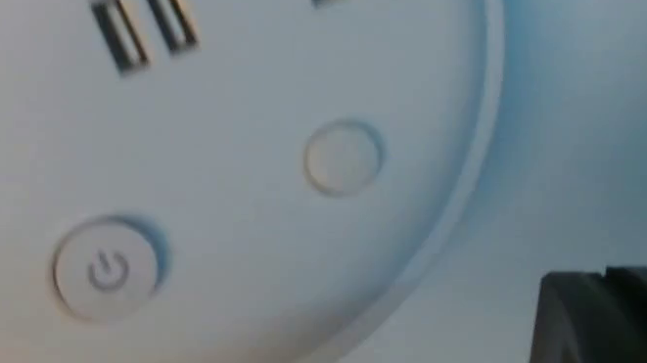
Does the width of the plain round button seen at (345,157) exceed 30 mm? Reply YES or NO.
NO.

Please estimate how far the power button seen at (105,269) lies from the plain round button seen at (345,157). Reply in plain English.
I'd say 43 mm.

